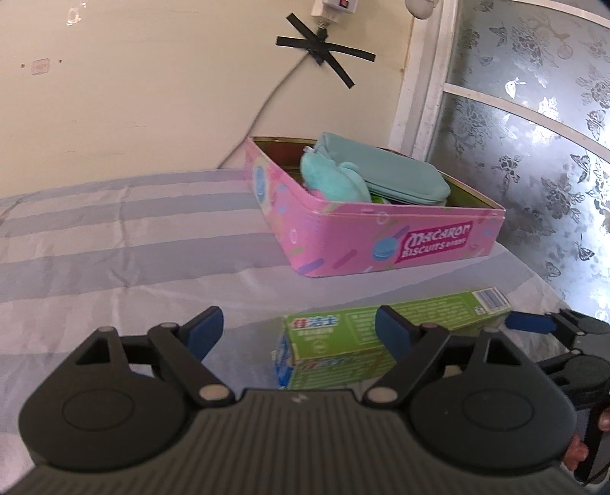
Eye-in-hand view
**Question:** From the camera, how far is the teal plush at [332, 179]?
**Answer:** About 22.9 cm

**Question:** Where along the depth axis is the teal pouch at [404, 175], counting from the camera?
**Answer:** About 38.1 cm

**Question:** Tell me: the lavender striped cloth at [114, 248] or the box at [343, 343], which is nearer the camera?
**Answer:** The box

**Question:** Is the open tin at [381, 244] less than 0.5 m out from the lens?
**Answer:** Yep

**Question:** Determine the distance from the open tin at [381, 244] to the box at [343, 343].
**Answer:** About 12.7 cm

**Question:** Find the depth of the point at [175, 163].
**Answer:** About 42.4 cm

